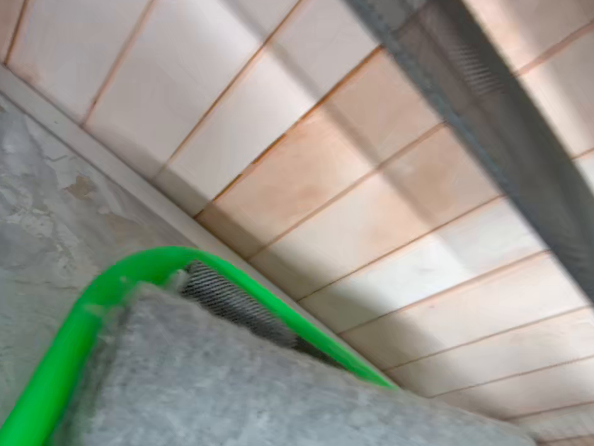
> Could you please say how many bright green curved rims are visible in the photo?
Just one.
> Compare the depth of the point at (87, 152) and the spot at (268, 431); which is closer to the camera?
The spot at (268, 431)
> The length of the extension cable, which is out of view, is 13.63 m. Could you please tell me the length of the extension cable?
The extension cable is 13.63 m long.
> For this image, determine the depth of the point at (469, 429). Answer in centimeters.
Around 25.9 cm
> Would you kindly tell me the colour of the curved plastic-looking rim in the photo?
Bright green.
> For the point at (588, 328) and the point at (38, 101), whose distance to the camera is larger?
The point at (588, 328)
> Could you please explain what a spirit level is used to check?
A spirit level is used to check whether a surface is perfectly horizontal or vertical.
> Quick one: depth of the point at (21, 298) (centimeters)?
Around 25.8 cm
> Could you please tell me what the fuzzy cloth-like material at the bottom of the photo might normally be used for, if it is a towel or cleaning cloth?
A towel or cleaning cloth is normally used for wiping or drying things.
